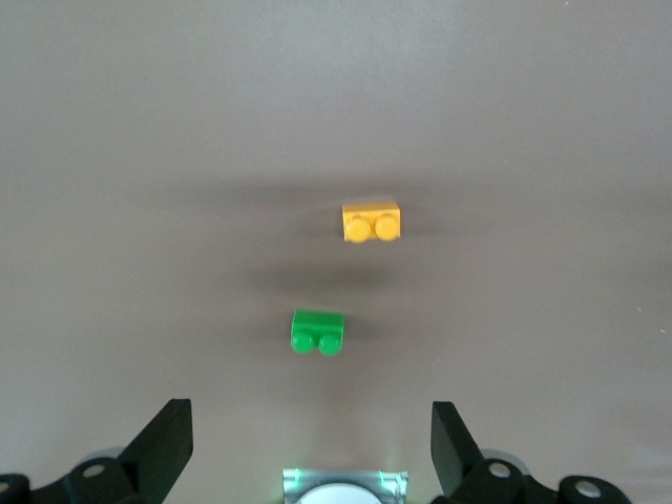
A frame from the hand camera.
> Gripper needs to go left or right to reach the block at (370, 221)? Answer in a sentence.
I'd say right.
> How much should the hand move up or down, in its own frame, to line up with the block at (370, 221)? Answer in a sentence.
Moving 3.0 in up aligns it.
> Along the tool's pointing axis, how far past the tip is the block at (370, 221)? Tell me briefly.
Looks like 11.4 in.
